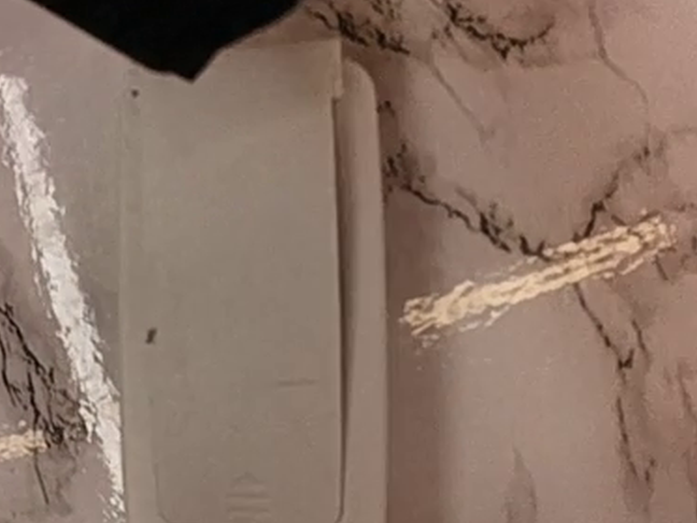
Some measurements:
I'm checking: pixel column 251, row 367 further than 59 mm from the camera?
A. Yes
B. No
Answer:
A
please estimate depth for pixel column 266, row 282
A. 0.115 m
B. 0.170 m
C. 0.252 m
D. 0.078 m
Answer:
D
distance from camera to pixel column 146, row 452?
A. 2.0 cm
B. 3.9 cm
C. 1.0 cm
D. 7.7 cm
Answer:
D
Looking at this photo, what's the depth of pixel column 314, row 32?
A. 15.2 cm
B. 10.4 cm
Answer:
B
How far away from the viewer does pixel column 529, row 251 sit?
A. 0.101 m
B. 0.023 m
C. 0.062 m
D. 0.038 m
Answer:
A
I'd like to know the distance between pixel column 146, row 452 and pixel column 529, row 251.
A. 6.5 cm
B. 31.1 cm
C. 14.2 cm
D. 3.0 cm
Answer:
A
